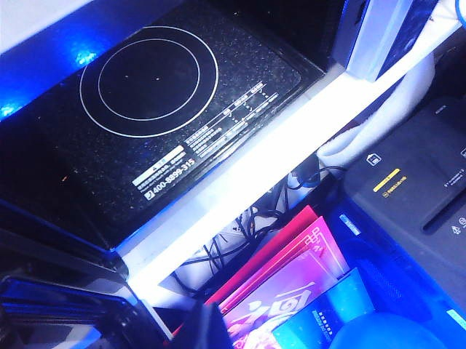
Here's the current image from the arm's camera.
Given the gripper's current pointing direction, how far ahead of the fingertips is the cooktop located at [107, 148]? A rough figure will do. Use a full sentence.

Looking down the gripper's axis, the fingertips are behind the cooktop located at [107, 148] by 25 cm.

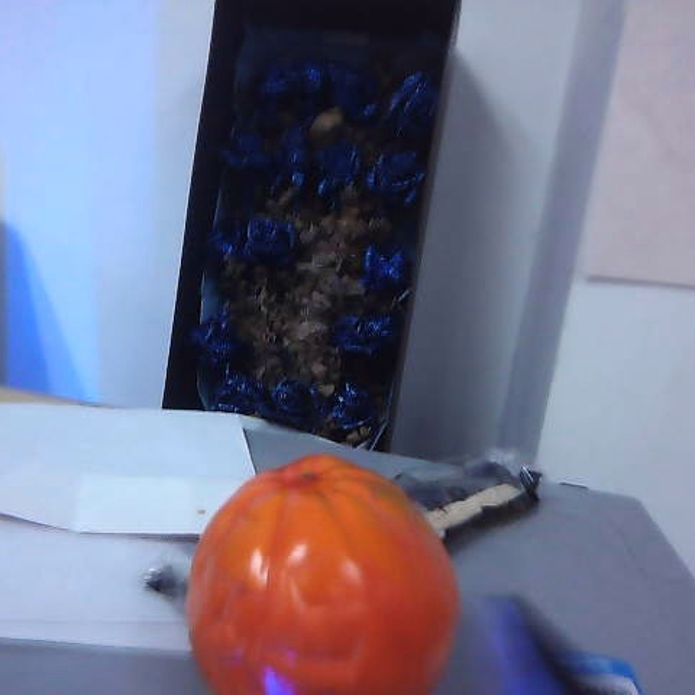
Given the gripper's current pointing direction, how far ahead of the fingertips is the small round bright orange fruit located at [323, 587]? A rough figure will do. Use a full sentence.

Looking down the gripper's axis, the fingertips are behind the small round bright orange fruit located at [323, 587] by 5 cm.

